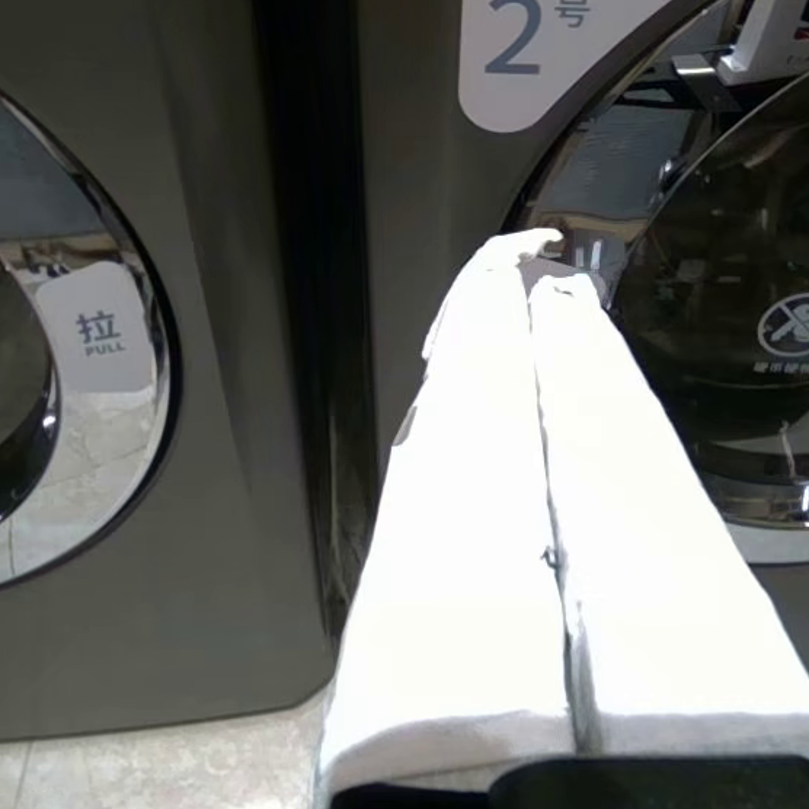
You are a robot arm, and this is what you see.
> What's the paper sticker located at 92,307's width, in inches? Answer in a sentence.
The real-world width of the paper sticker located at 92,307 is close to 2.4 inches.
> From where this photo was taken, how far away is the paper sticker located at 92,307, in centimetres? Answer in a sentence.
The distance from the camera to the paper sticker located at 92,307 is 55.3 centimetres.
